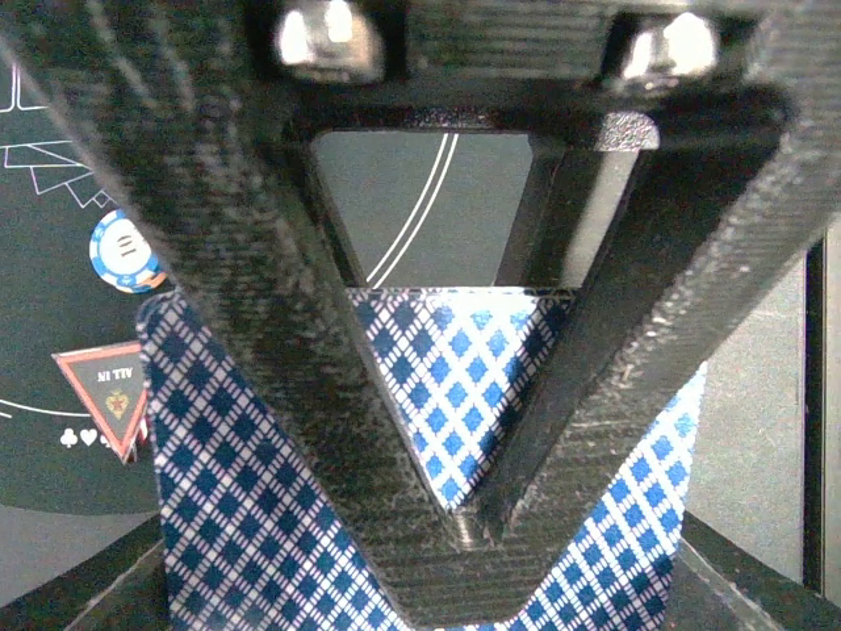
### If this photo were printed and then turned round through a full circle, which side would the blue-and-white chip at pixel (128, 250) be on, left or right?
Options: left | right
left

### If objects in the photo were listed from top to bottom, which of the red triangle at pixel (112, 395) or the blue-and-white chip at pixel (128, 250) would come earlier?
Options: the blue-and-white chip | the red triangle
the blue-and-white chip

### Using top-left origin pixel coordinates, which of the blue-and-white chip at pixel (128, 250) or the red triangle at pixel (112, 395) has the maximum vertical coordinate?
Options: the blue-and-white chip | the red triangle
the red triangle

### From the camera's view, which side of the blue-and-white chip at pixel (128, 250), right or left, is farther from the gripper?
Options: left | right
left

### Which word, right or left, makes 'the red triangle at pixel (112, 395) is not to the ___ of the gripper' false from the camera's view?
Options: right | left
left

